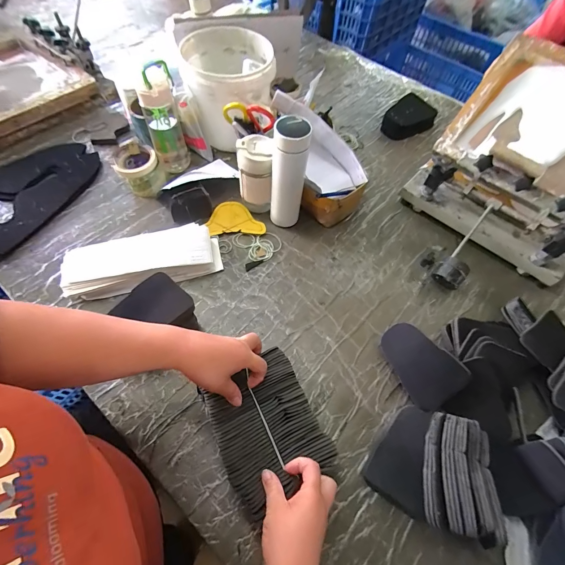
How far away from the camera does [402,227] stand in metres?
0.716

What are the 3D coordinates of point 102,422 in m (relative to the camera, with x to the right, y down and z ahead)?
(-0.281, 0.219, 0.482)

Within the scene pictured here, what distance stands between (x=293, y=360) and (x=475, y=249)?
1.566 ft

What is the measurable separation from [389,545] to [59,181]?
3.042 feet

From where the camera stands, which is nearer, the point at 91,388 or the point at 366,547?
the point at 366,547

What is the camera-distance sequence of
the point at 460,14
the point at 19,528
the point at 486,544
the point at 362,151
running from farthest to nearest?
the point at 460,14
the point at 362,151
the point at 486,544
the point at 19,528

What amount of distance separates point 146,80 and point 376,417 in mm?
730

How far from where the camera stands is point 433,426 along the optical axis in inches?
17.12

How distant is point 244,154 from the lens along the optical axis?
600 millimetres

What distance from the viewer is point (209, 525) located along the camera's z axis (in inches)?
16.73

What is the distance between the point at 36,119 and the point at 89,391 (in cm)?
71.4

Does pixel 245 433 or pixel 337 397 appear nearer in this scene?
pixel 245 433

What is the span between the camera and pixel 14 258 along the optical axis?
611mm

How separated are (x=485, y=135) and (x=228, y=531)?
0.868 metres

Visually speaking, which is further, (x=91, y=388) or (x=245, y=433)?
(x=91, y=388)

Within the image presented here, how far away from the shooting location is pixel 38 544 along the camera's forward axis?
7.24 inches

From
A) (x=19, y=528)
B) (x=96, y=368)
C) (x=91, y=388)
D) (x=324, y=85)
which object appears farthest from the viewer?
(x=324, y=85)

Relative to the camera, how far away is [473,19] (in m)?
1.833

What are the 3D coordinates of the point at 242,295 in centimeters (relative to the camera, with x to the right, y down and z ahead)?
(-7.9, 2.6, 61.1)

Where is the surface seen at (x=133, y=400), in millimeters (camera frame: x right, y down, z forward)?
(-242, 191, 501)

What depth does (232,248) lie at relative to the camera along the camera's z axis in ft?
2.194

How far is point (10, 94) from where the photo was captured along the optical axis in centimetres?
81.0

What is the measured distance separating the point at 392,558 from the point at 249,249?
555 mm
